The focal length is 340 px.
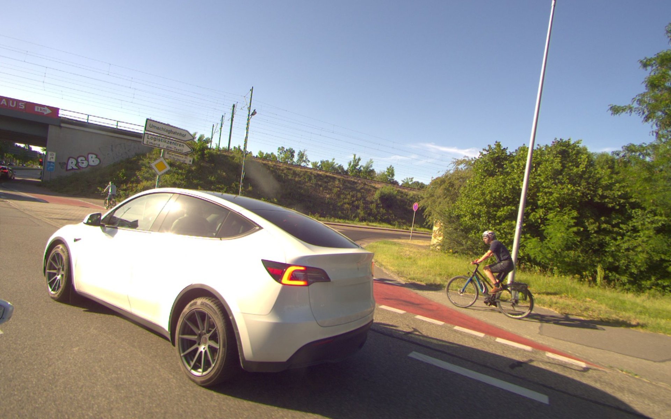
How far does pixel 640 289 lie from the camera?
1140 centimetres

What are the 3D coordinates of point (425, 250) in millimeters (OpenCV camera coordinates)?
(5600, 1916, 21781)

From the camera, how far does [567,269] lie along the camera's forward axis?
12.1m

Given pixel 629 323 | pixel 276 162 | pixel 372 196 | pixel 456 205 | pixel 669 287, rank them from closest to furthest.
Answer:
pixel 629 323 → pixel 669 287 → pixel 456 205 → pixel 372 196 → pixel 276 162

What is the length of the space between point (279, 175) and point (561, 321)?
126 feet

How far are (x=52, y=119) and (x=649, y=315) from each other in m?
46.0

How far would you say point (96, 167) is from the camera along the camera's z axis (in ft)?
114

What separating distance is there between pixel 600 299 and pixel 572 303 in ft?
3.09

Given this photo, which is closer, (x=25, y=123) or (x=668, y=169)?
(x=668, y=169)

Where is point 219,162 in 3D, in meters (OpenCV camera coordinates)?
(-13.53, -6.19, 39.60)

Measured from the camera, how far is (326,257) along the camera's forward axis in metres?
2.76

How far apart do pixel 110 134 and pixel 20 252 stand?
3533cm

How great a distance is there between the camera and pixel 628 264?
1184cm

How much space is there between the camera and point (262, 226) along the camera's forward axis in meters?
3.01

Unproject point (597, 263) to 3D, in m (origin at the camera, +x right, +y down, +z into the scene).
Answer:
(9.23, 1.50, 12.21)

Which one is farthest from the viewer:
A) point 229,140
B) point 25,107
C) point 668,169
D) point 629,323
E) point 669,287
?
point 229,140

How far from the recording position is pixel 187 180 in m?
34.4

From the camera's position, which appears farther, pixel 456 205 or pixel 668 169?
pixel 456 205

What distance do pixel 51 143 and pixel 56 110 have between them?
3.18 m

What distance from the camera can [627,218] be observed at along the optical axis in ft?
42.4

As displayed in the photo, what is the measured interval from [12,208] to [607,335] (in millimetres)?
23037

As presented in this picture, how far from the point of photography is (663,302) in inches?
419
